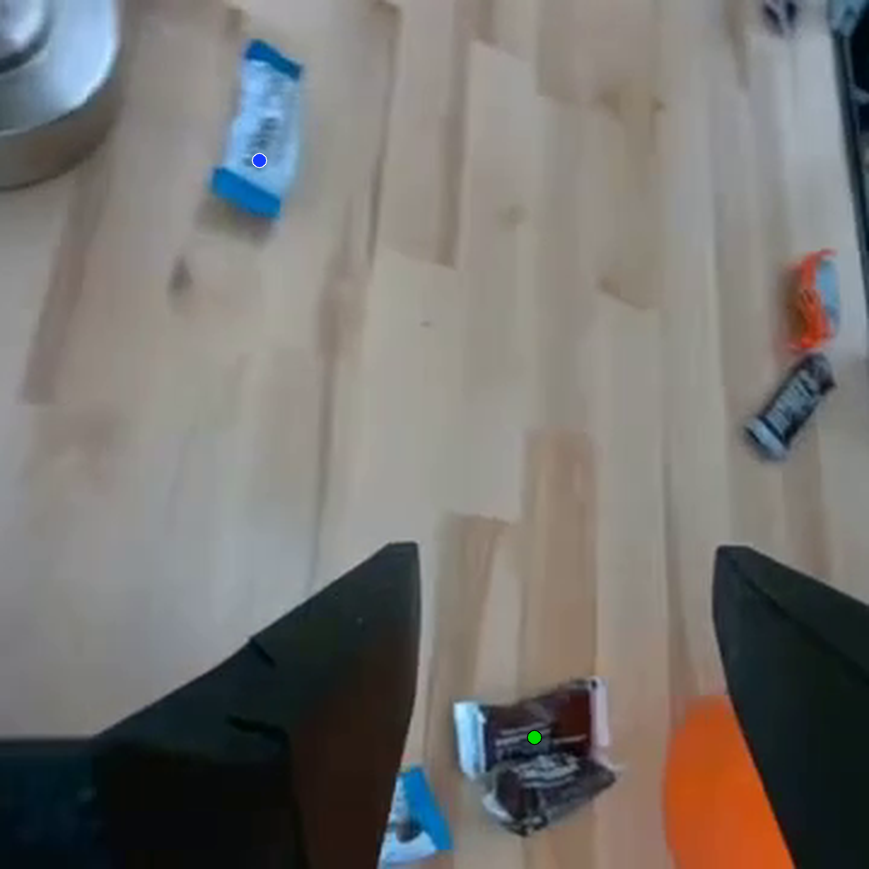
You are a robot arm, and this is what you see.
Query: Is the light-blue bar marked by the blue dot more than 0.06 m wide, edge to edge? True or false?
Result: false
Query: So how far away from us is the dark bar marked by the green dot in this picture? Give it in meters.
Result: 0.341
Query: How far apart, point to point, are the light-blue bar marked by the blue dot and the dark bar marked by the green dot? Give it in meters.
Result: 0.284
